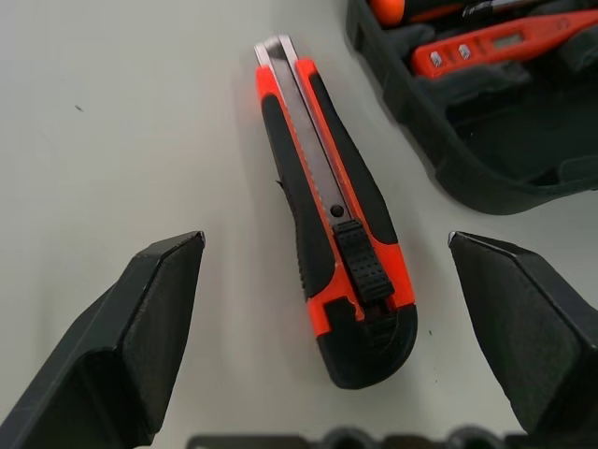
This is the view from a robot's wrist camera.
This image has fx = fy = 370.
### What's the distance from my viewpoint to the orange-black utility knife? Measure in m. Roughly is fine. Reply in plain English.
The depth is 0.13 meters.

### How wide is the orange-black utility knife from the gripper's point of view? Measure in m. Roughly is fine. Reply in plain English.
I'd estimate 0.03 meters.

